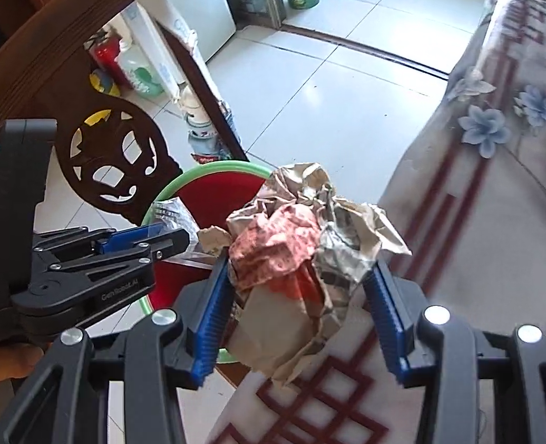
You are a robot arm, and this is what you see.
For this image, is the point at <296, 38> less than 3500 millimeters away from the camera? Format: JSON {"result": true}
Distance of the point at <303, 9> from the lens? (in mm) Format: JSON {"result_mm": 1572}
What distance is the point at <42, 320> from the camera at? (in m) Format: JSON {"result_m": 0.114}
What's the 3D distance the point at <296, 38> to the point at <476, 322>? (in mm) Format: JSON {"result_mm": 1623}
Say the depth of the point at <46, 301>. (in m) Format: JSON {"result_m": 0.119}
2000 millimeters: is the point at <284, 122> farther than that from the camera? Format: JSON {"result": false}
